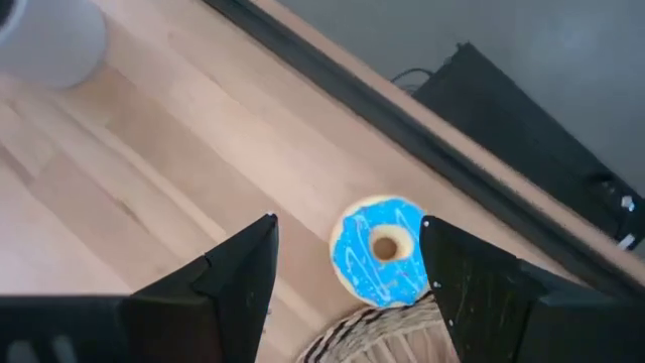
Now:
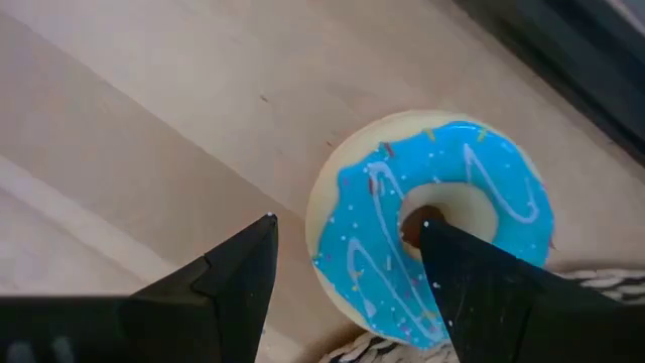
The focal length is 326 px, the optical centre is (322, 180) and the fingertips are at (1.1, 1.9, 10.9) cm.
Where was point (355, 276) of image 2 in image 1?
[349, 265]
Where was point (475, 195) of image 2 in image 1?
[402, 230]
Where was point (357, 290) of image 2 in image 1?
[349, 272]
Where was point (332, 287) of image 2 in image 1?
[338, 270]
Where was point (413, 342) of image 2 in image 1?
[376, 301]
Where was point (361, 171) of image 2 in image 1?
[352, 218]
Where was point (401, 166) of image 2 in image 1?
[369, 216]
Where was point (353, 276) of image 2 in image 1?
[348, 265]
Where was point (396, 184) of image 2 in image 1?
[367, 224]
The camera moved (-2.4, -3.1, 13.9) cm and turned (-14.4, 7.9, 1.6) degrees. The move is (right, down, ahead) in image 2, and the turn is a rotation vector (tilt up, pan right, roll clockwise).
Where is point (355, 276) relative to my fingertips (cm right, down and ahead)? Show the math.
Same point in image 1: (349, 265)
Lens distortion: small
With the camera's turn undone = (349, 265) rotated by (14.4, -7.9, -1.6) degrees = (305, 181)
Disparity in y = 181 - 276 = -95 px
Pixels from centre = 181 - 180 = 1 px
Depth = (focal length * move down - pixels from centre * move ahead) / disparity = (326 * (-3.1) - 1 * 13.9) / (-95) = (-1010.6 - 13.9) / (-95) = -1024.5 / (-95) = 10.8 cm
Right of the camera = (x - centre x) * depth / focal length = (355 - 322) * 10.8 / 326 = 1.1 cm
Down from the camera = (y - centre y) * depth / focal length = (276 - 180) * 10.8 / 326 = 3.2 cm
From the fingertips = (right, down, depth) - fingertips = (1.1, 3.2, 10.8) - (1.1, 1.9, 10.9) = (0.0, 1.3, -0.1) cm
Would closing now pinch that exact spot? maybe
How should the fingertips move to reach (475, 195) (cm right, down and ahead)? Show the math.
Same point in image 1: (402, 230)
Lens distortion: small
With the camera's turn undone = (402, 230) rotated by (14.4, -7.9, -1.6) degrees = (355, 146)
Disparity in x = 355 - 475 = -120 px
Pixels from centre = 355 - 322 = 33 px
Depth = (focal length * move right - pixels from centre * move ahead) / disparity = (326 * (-2.4) - 33 * 13.9) / (-120) = (-782.4 - 458.7) / (-120) = -1241.1 / (-120) = 10.3 cm
Right of the camera = (x - centre x) * depth / focal length = (475 - 322) * 10.3 / 326 = 4.8 cm
Down from the camera = (y - centre y) * depth / focal length = (195 - 180) * 10.3 / 326 = 0.5 cm
From the fingertips = (right, down, depth) - fingertips = (4.8, 0.5, 10.3) - (1.1, 1.9, 10.9) = (3.7, -1.4, -0.6) cm
Would closing now pinch that exact spot? maybe
